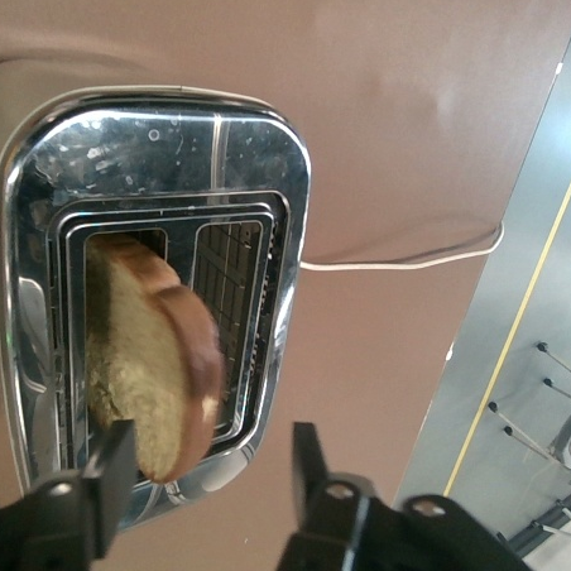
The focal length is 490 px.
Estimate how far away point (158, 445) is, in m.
0.22
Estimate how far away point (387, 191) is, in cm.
56.1
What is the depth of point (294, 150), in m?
0.24
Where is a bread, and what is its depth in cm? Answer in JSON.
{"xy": [152, 370], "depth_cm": 20.9}
